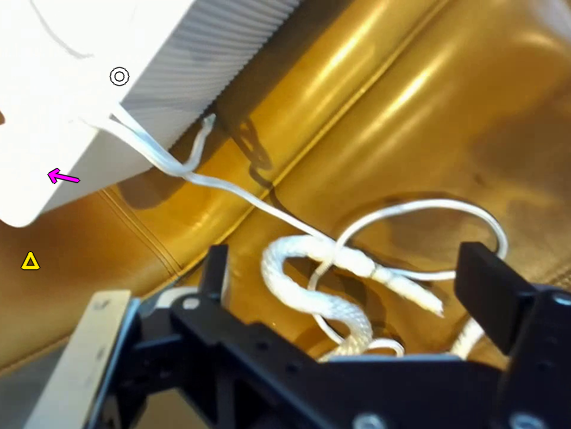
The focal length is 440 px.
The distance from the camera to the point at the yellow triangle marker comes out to 35cm.
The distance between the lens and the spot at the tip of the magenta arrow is 28cm.
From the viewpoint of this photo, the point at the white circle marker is 24cm away.
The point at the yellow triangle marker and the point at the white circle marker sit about 19cm from each other.
